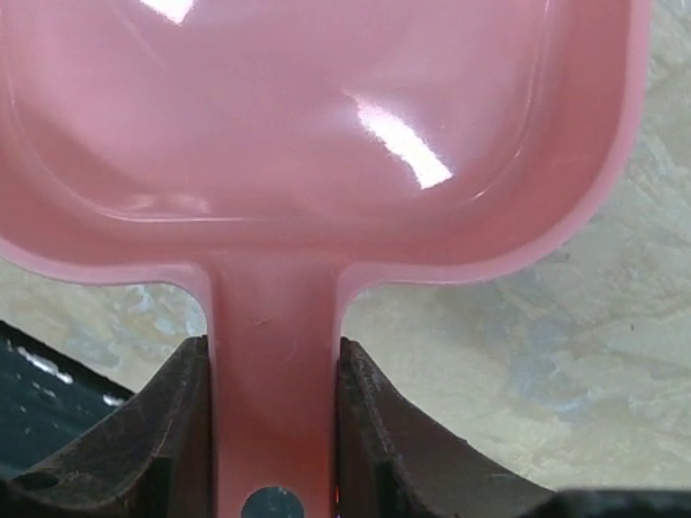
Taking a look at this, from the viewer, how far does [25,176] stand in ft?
0.453

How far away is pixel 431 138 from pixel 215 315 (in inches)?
2.40

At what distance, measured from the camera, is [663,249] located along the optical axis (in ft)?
0.669

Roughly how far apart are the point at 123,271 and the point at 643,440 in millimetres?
193

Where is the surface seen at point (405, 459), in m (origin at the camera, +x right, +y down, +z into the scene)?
(0.007, 0.025, 0.084)

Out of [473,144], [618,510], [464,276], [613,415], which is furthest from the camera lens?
[613,415]

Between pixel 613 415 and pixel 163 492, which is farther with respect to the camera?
pixel 613 415

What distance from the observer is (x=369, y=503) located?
0.272ft

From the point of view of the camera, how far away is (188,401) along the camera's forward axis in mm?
102

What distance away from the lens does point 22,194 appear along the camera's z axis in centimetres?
13.5

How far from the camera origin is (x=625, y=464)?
0.245 meters

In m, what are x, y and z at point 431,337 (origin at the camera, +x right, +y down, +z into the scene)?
(0.026, 0.024, 0.211)

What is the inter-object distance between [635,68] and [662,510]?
0.369 ft

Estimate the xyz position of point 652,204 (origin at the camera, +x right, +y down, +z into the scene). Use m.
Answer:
(0.084, -0.015, 0.196)

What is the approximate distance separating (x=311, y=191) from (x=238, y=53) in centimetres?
3.3

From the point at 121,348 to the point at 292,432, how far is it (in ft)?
0.308

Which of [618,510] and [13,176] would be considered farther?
[13,176]

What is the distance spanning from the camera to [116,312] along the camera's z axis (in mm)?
196

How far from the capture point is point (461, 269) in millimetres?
131

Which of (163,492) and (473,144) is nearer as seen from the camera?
(163,492)

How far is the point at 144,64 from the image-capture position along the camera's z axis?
14.2 cm

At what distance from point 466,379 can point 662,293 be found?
6.3 centimetres

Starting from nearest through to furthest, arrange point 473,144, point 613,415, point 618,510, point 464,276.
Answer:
point 618,510 < point 464,276 < point 473,144 < point 613,415
